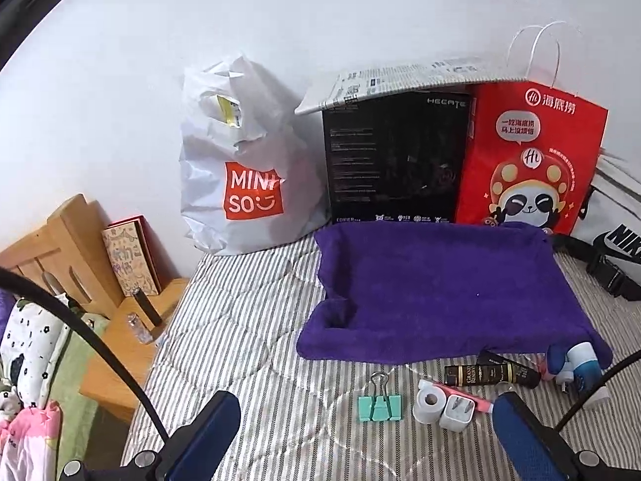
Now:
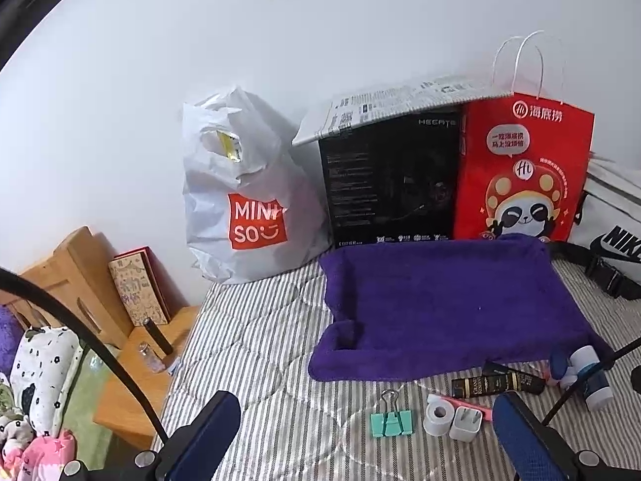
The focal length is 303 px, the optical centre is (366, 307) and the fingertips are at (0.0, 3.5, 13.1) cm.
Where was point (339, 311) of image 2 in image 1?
[332, 288]
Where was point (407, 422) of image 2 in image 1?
[395, 407]
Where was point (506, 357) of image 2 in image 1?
[502, 348]
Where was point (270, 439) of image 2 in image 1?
[253, 417]
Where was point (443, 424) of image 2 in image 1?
[433, 411]
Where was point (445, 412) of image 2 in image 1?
[436, 400]
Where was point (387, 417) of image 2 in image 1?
[376, 401]
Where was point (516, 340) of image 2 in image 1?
[514, 331]
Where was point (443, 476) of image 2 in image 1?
[430, 466]
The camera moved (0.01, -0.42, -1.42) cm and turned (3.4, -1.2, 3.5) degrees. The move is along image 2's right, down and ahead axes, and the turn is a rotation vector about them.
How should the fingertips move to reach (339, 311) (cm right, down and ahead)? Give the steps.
In image 1: (332, 288)
Lens distortion: small
Corrected for the turn = (332, 288) rotated by (-3.4, 1.2, -3.5) degrees = (338, 308)
Shift in y = 308 - 311 = -3 px, too small to triangulate
Estimated depth ≈ 37.3 cm
Right of the camera = (x - centre x) · depth / focal length = (339 - 366) · 37.3 / 303 = -3.3 cm
Down from the camera = (y - centre y) · depth / focal length = (311 - 307) · 37.3 / 303 = 0.5 cm
Offset = (right, down, depth) - fingertips = (-3.3, 0.5, 37.3) - (0.0, 3.5, 13.1) = (-3.3, -3.0, 24.2) cm
Between the fingers? no
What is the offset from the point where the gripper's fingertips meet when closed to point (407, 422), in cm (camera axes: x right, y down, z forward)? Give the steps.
In image 1: (395, 407)
Lens distortion: small
Corrected for the turn = (395, 407) rotated by (-3.4, 1.2, -3.5) degrees = (409, 425)
Shift in y = 425 - 422 = 3 px, too small to triangulate
Estimated depth ≈ 29.1 cm
Right of the camera ≈ 4.1 cm
Down from the camera ≈ 11.7 cm
Offset = (right, down, depth) - fingertips = (4.1, 11.7, 29.1) - (0.0, 3.5, 13.1) = (4.1, 8.2, 16.0) cm
Between the fingers? no
